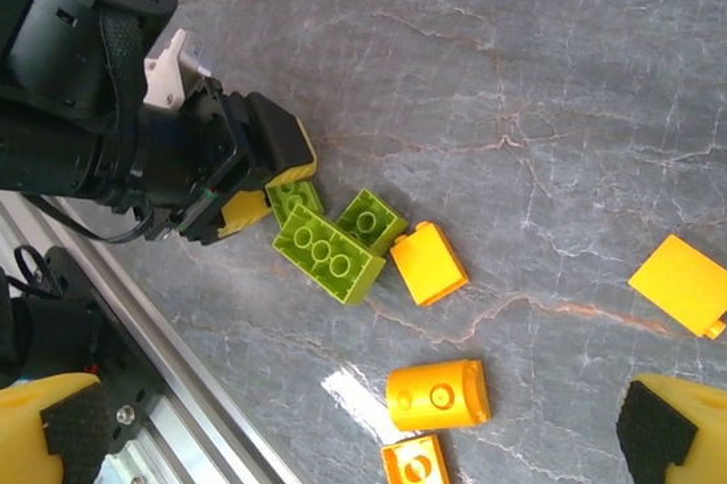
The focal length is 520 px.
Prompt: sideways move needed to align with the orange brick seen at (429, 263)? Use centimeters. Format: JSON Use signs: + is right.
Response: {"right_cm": 3.9}

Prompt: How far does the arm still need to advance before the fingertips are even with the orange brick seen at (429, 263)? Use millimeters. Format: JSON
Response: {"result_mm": 187}

